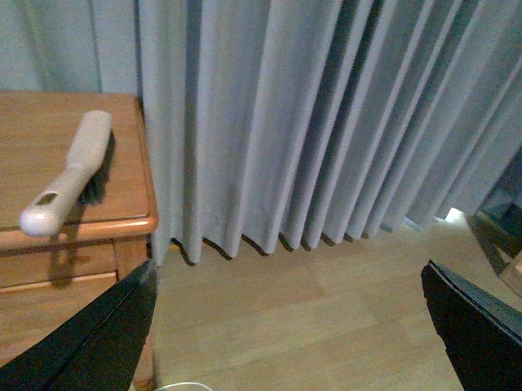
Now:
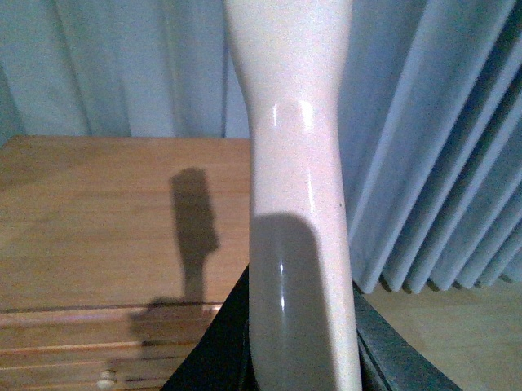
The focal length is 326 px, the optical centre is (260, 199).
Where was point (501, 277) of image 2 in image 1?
[382, 227]
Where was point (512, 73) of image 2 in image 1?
[361, 28]
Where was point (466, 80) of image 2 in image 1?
[325, 32]
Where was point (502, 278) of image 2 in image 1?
[382, 228]
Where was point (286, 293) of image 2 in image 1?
out of view
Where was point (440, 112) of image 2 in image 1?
[309, 65]
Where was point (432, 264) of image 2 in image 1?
[323, 219]
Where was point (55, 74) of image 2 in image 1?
out of view
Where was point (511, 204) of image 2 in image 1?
[380, 155]
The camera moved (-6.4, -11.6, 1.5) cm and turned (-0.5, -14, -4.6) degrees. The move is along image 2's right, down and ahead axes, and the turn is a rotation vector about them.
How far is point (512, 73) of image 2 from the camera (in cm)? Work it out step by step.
Same point in image 1: (361, 28)
Lens distortion: small
Without the rotation = (361, 28) rotated by (0.5, 14, 4.6) degrees = (474, 16)
Parallax in y = 16 - 73 = -57 px
Pixels from centre = 16 - 199 = -183 px
Depth = (focal length * move down - pixels from centre * move ahead) / parallax = (326 * (-11.6) - (-183) * 1.5) / (-57) = (-3781.6 - (-274.5)) / (-57) = -3507.1 / (-57) = 61.5 cm
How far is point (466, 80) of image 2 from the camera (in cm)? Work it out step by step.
Same point in image 1: (325, 32)
Lens distortion: small
Without the rotation = (325, 32) rotated by (0.5, 14, 4.6) degrees = (430, 23)
Parallax in y = 23 - 80 = -57 px
Pixels from centre = 23 - 199 = -176 px
Depth = (focal length * move down - pixels from centre * move ahead) / parallax = (326 * (-11.6) - (-176) * 1.5) / (-57) = (-3781.6 - (-264)) / (-57) = -3517.6 / (-57) = 61.7 cm
